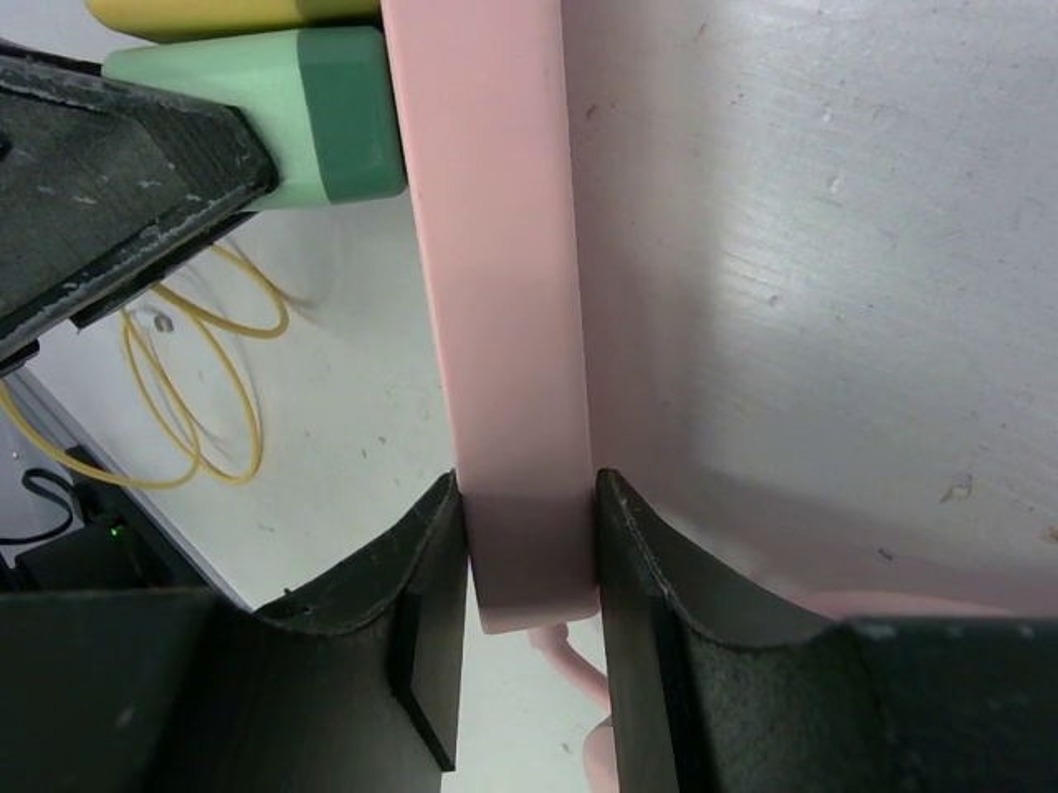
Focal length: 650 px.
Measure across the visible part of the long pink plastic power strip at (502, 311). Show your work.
Physical size ≈ 2.5 cm
Opposite edges: (434, 316), (579, 306)
Apparent size = √((579 − 434)² + (316 − 306)²) = 145 px
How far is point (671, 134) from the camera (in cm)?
12.2
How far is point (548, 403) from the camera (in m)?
0.12
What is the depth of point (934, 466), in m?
0.11
